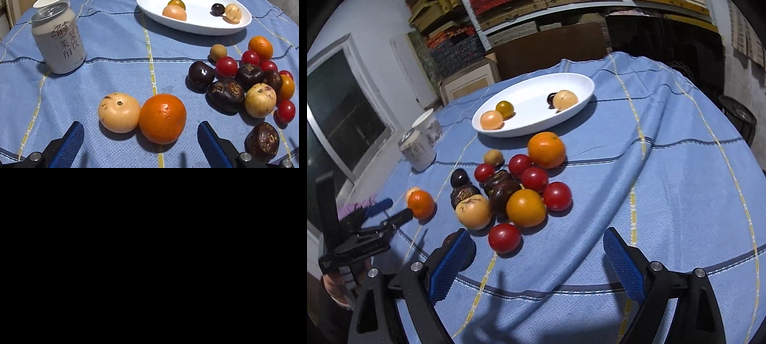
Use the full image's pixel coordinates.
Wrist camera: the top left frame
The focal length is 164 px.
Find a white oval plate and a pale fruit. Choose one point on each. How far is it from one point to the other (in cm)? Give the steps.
White oval plate: pixel (197, 25), depth ≈ 22.9 cm
Pale fruit: pixel (119, 112), depth ≈ 14.3 cm
Offset across the image ≈ 15.4 cm
Depth offset = 22.9 - 14.3 = 8.6 cm
Distance = √(offset across the image² + depth offset²) = √(15.4² + 8.6²) = 17.6 cm
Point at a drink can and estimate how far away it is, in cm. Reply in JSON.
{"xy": [59, 40], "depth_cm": 18.1}
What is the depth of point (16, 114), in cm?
17.2
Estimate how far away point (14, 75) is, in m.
0.22
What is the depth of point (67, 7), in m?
0.18
